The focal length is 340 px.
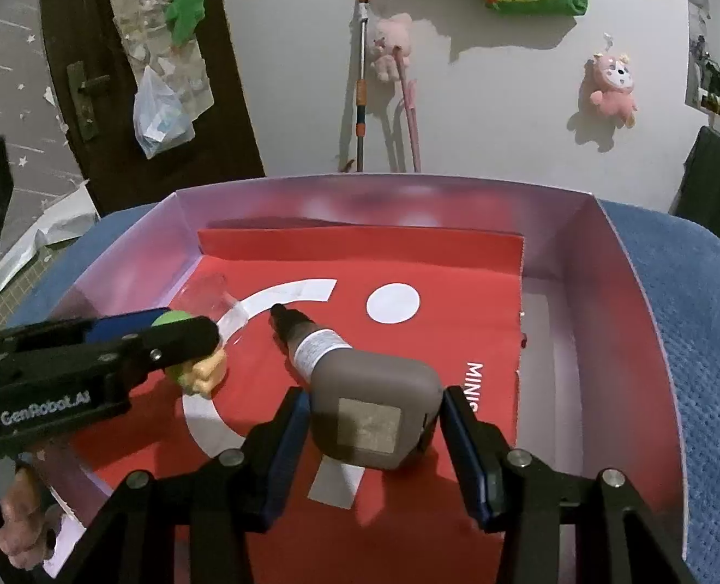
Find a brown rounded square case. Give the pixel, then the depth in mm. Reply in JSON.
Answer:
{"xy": [373, 412], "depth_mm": 110}

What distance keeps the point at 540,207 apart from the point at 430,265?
0.080m

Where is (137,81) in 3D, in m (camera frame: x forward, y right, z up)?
(0.726, -0.712, 0.680)

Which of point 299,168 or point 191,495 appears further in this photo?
point 299,168

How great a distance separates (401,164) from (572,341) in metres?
1.222

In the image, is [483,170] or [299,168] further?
[299,168]

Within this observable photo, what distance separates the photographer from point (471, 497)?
68 mm

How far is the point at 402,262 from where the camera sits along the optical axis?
8.66 inches

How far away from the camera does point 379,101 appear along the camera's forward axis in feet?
3.592

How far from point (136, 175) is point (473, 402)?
1113mm

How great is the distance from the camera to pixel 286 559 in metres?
0.102

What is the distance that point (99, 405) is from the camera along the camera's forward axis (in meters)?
0.078

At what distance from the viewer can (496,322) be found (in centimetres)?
17.5

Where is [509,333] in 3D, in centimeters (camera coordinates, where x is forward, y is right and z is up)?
(16.8, 8.1, -2.2)

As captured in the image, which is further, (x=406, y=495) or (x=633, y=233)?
(x=633, y=233)

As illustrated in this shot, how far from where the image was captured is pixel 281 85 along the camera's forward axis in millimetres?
1172

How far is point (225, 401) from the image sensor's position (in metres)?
0.169

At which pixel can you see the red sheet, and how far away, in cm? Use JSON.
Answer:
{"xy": [427, 270], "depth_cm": 21.4}

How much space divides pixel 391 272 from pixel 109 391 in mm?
177
